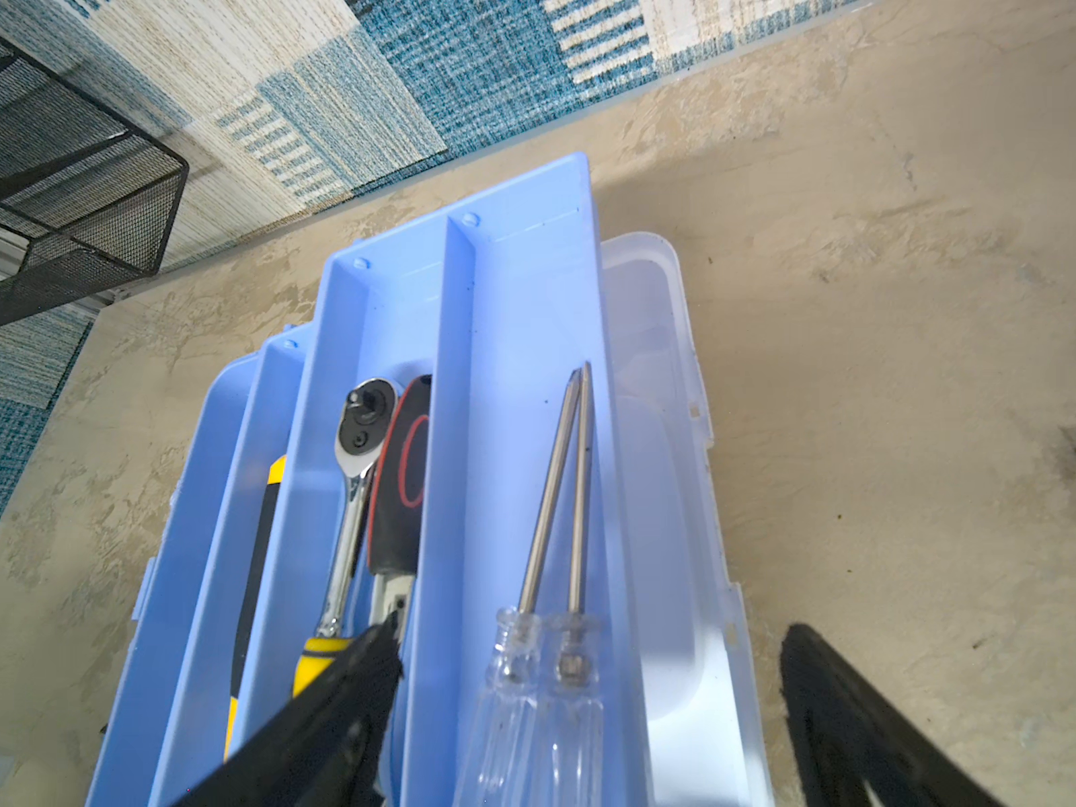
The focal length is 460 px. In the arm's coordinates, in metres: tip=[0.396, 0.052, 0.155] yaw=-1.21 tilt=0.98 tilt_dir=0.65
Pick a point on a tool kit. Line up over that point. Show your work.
Tool kit: pixel (395, 519)
Going straight down, the gripper lands at: (613, 655)
Gap right in the image ~ -0.068 m
Gap up in the image ~ 0.034 m
Image right, in the arm's axes = (cos(yaw), sin(yaw)) = (cos(-1.21), sin(-1.21)) = (0.353, -0.936)
Image up, in the arm's axes = (-sin(yaw), cos(yaw)) = (0.936, 0.353)
Move = gap right * image right + gap up * image up = -0.068 * (0.353, -0.936) + 0.034 * (0.936, 0.353) = (0.008, 0.076) m
New position = tip + move = (0.396, 0.052) + (0.008, 0.076) = (0.404, 0.128) m
Length of the move = sqrt(0.008**2 + 0.076**2) = 0.076 m
Lined up before the move (within 0.02 m)? 0.076 >= 0.02, so no
